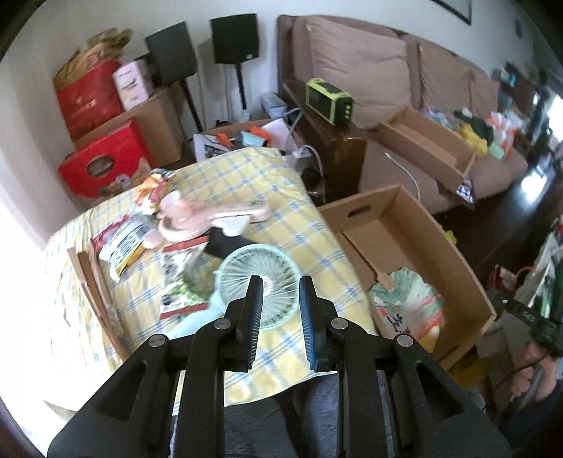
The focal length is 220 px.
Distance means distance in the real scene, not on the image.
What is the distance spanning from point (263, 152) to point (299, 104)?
346 millimetres

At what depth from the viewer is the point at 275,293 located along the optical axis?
0.196 meters

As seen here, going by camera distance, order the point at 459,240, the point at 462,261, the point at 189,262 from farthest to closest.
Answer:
the point at 459,240 > the point at 462,261 > the point at 189,262

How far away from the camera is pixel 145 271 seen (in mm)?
250

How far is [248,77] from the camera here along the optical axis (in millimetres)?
884

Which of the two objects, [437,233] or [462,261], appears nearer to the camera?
[462,261]

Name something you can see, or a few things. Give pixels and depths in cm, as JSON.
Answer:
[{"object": "pink fan", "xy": [197, 215], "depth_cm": 26.7}, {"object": "mint hand fan", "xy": [281, 271], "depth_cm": 20.6}, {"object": "yellow checked cloth", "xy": [282, 233], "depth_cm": 27.8}, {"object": "brown sofa", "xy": [387, 70], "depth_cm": 68.0}, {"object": "open cardboard box", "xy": [443, 247], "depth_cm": 36.0}]

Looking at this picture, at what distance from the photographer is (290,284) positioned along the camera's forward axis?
0.668ft

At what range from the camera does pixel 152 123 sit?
566 mm

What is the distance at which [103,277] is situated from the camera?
9.36 inches

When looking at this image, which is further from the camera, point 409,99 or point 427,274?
point 409,99

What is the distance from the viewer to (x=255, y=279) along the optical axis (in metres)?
0.110

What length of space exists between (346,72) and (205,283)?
0.860 meters

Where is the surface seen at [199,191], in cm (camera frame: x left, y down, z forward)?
(13.2, -5.8, 33.7)

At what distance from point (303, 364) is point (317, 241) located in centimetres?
14.6

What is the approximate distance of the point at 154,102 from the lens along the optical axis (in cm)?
51.9

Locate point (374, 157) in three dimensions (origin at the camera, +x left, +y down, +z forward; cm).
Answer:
(-32.6, -23.9, 66.8)

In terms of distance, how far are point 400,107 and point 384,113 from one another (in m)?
0.080
